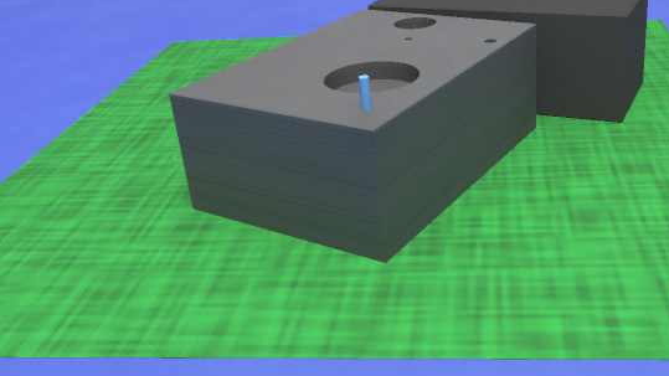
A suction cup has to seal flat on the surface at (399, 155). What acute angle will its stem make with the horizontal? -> 0 degrees
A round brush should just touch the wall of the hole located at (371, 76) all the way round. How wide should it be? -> 42 mm
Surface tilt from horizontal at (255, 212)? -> 90 degrees
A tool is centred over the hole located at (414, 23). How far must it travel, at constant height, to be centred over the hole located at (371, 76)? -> 85 mm
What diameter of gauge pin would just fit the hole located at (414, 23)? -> 23 mm
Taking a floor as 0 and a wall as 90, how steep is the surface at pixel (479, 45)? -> 1 degree
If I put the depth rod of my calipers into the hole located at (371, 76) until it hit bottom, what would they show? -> 9 mm
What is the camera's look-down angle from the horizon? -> 26 degrees
